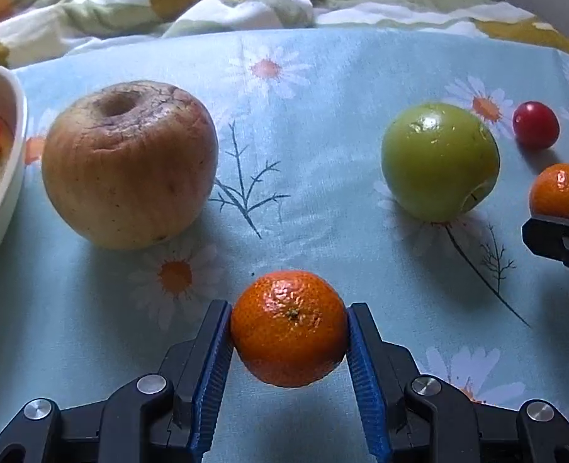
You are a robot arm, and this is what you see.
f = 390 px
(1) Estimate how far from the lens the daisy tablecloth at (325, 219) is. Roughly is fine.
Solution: That's 18 cm.
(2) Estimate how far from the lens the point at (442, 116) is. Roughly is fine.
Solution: That's 15 cm.
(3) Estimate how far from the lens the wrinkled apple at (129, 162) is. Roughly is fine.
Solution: That's 12 cm.
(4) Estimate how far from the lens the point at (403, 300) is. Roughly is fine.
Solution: That's 16 cm.
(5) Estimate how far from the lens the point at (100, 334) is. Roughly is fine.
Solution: That's 15 cm.
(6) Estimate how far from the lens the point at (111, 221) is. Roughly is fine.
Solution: That's 13 cm.
